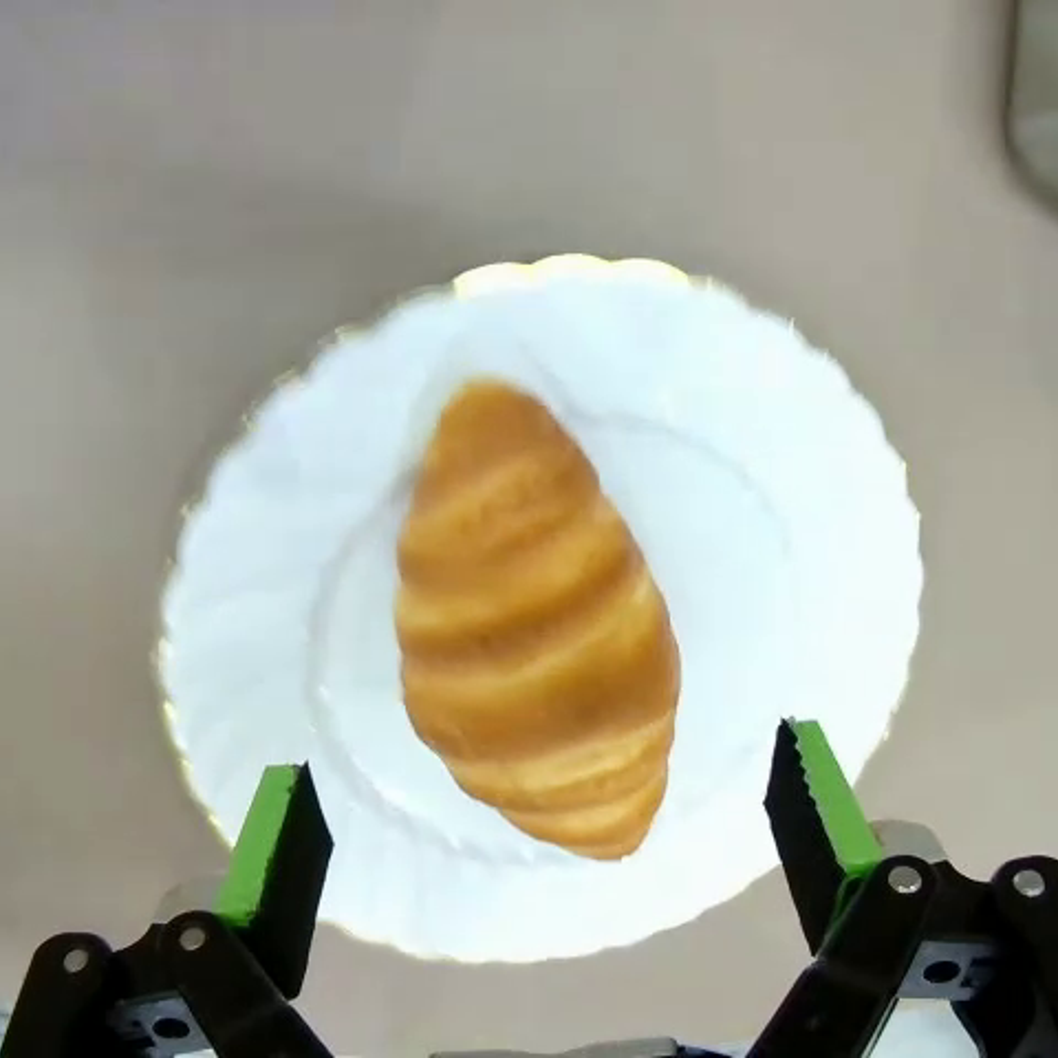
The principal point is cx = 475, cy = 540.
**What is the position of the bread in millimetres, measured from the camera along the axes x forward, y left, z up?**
175, -15, -29

